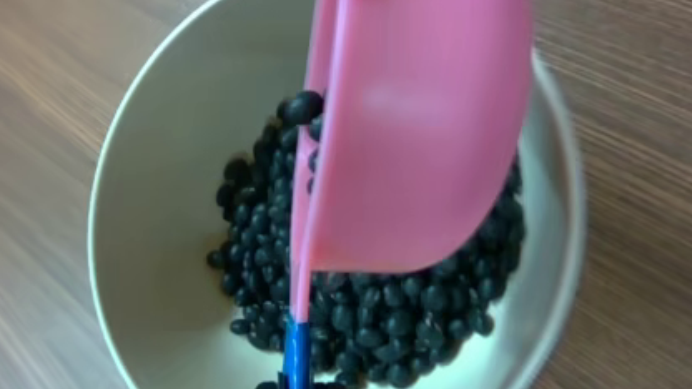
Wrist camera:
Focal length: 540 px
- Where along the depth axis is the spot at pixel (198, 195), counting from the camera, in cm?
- Around 23.5 centimeters.
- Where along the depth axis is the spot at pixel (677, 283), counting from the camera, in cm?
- Around 21.6 centimeters.
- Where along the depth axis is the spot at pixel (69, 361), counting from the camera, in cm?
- Around 32.6 centimeters.
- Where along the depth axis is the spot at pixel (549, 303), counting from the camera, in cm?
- Around 14.1 centimeters.
